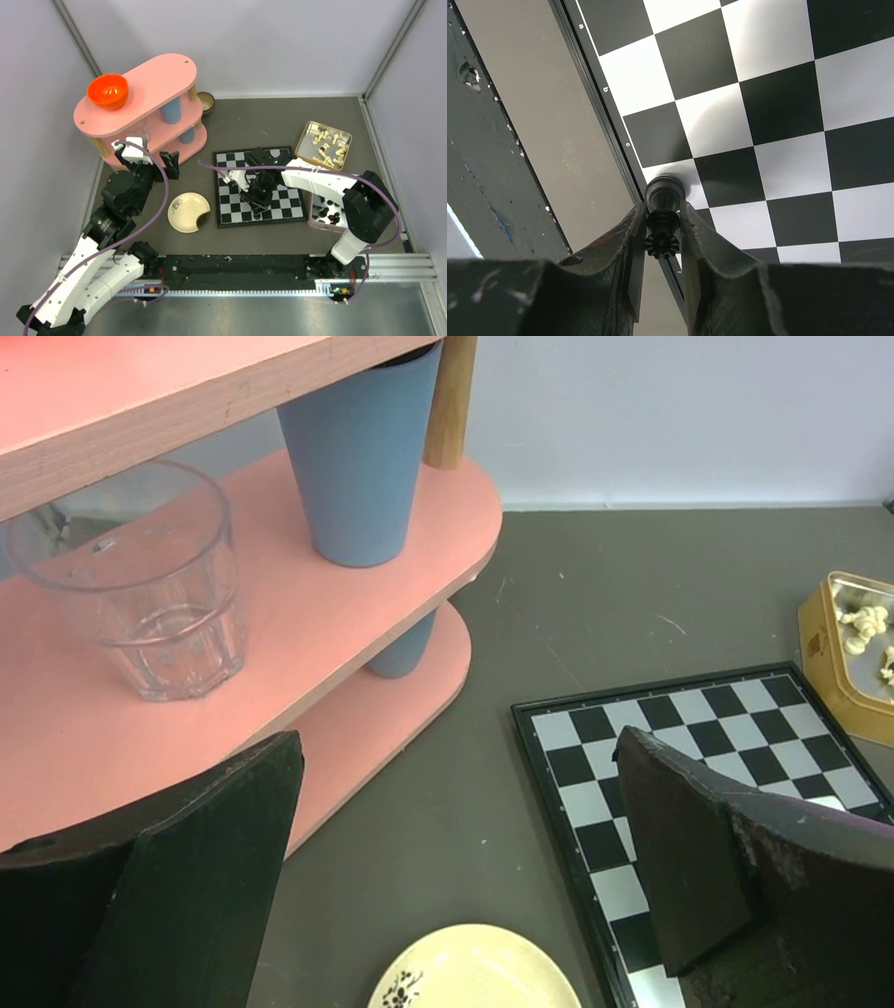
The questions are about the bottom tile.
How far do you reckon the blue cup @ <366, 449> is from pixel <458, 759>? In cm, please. 28.8
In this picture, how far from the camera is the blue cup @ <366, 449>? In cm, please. 26.9
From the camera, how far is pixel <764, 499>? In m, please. 0.796
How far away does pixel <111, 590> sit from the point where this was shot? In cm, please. 19.7
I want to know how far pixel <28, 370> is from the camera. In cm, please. 13.8
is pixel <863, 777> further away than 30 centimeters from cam Yep.
